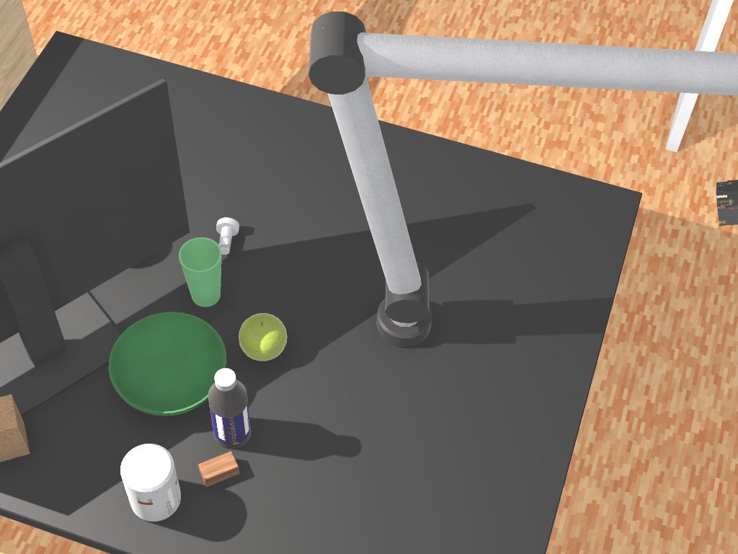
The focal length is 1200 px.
Q1. How far is the cup @ column 198, row 261 from where the picture was taken? Give it in feet. Answer in JSON.
A1. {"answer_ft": 6.3}

Q2. Find the distance between the block @ column 218, row 469 and the spot at pixel column 45, row 149. Give it in feet. Answer in JSON.
A2. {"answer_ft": 1.7}

Q3. What distance separates the block @ column 218, row 469 from the camera? Give it in feet. Answer in JSON.
A3. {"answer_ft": 5.8}

Q4. How far does the camera sit from the bowl @ column 166, row 363? Give it in feet. Answer in JSON.
A4. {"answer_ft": 6.2}

Q5. Between the cup @ column 198, row 261 and the can @ column 150, row 482, how far is it? Give it in feet. Answer in JSON.
A5. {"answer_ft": 1.3}

Q6. How much distance separates the camera from the can @ column 150, row 482? Give it in feet. Answer in JSON.
A6. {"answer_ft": 5.4}

Q7. From where this photo was taken, how far away is the spot at pixel column 174, row 501? Give it in feet. Answer in JSON.
A7. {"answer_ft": 5.7}

Q8. Relative to the camera, is the spot at pixel column 45, row 149 nearer than the spot at pixel column 198, row 266? Answer in JSON.
A8. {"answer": true}

